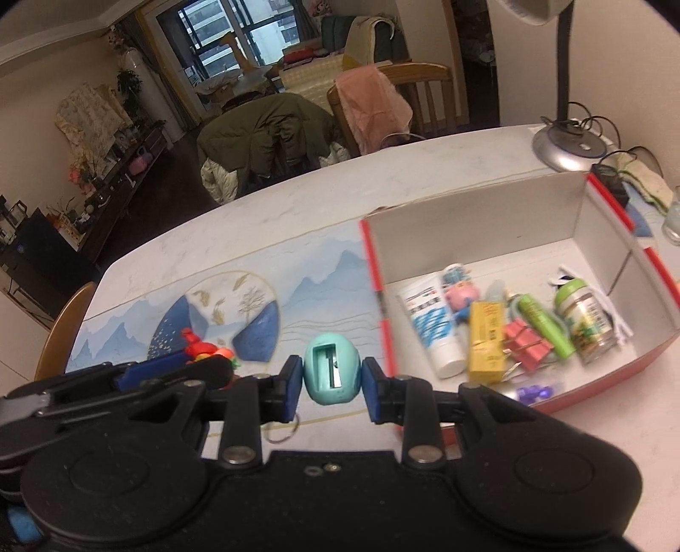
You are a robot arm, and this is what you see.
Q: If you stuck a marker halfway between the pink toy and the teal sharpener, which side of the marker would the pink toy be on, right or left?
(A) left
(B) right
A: (B) right
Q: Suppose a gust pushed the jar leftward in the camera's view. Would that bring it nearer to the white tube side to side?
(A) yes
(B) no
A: (A) yes
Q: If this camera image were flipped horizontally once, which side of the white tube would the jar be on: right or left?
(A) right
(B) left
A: (B) left
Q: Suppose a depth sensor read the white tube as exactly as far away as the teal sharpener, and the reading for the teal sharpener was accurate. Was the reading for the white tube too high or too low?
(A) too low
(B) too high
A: (A) too low
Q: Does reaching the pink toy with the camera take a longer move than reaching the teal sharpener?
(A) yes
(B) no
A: (A) yes
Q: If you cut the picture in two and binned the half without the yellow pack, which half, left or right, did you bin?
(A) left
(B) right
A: (A) left
